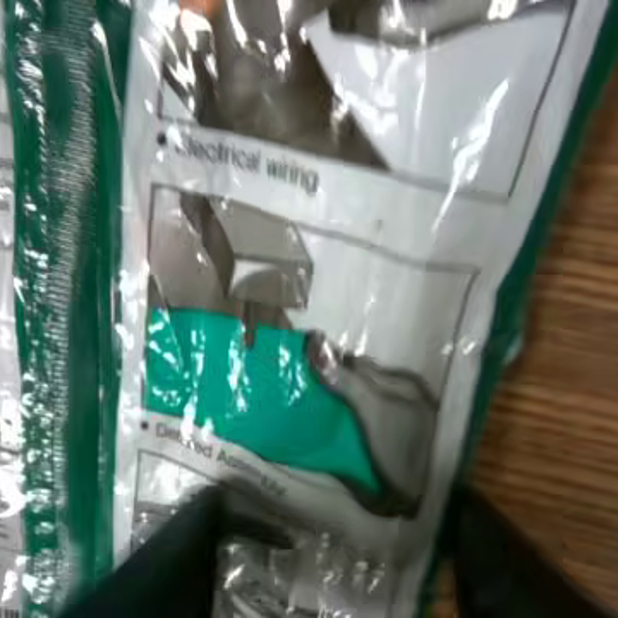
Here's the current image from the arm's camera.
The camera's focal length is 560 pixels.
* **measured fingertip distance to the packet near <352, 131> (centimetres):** 6.2
